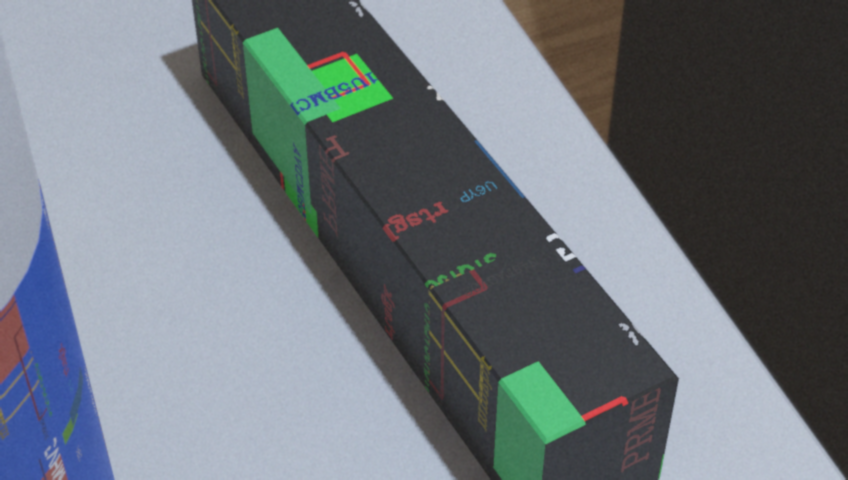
Q1. Can you tell how far the spot at pixel 13,385 is from the camera in centimetres?
A1. approximately 27.0 cm

Q2. Depth reading at the spot at pixel 326,97 in centimetres?
A2. approximately 44.5 cm

Q3. Please give distance of the spot at pixel 594,316 from the spot at pixel 13,385. Use centimetres.
A3. approximately 16.5 cm

Q4. Estimate the camera's range to the spot at pixel 456,181. Use centimetres.
A4. approximately 42.4 cm

Q5. Work out how far the spot at pixel 571,289 is from the camera's viewpoint. Use centimetres.
A5. approximately 40.0 cm

Q6. Find the distance between the spot at pixel 278,407 and the spot at pixel 571,289. Use centimetres.
A6. approximately 8.6 cm

Q7. How far into the scene is the spot at pixel 278,407, counting from the camera in centimetres?
A7. approximately 43.0 cm

